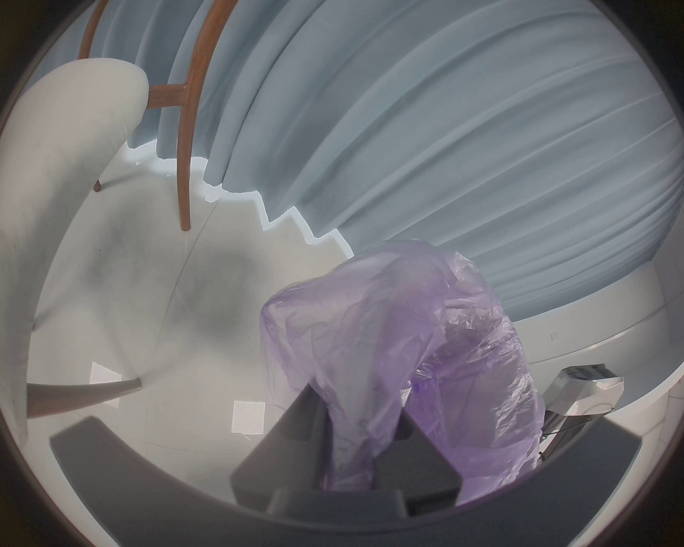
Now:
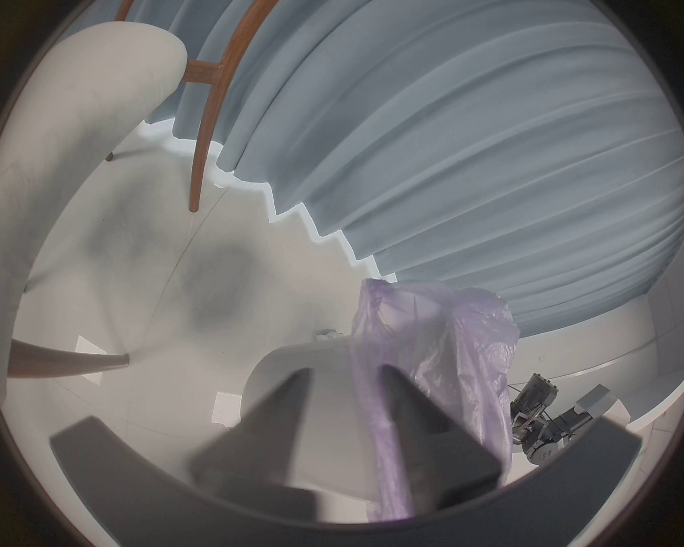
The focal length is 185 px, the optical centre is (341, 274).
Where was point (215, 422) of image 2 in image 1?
[234, 432]
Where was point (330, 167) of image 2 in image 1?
[316, 168]
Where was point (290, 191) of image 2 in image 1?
[279, 196]
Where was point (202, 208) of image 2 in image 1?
[194, 225]
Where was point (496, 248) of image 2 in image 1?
[495, 229]
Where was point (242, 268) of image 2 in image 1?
[241, 279]
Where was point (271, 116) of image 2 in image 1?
[250, 125]
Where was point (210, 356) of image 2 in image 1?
[220, 369]
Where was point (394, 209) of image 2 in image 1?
[387, 202]
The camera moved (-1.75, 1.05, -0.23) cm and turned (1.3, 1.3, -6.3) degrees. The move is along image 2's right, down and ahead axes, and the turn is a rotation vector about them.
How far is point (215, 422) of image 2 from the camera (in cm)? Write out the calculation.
Match in image 1: (234, 432)
Lens distortion: too large to triangulate
Estimated depth ≈ 30.9 cm
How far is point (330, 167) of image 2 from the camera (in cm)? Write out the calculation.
Match in image 1: (316, 168)
Lens distortion: too large to triangulate
Estimated depth ≈ 47.3 cm
